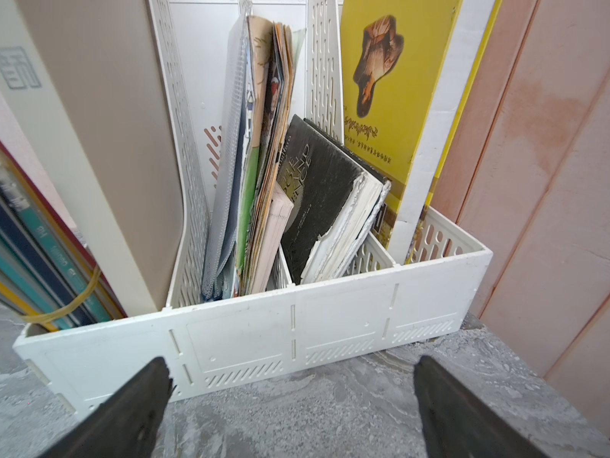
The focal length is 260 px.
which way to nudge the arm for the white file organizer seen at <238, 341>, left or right Left.
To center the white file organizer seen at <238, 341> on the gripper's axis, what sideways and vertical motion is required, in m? 0.04 meters left, then 0.06 meters down.
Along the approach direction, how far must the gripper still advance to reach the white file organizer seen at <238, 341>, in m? About 0.07 meters.
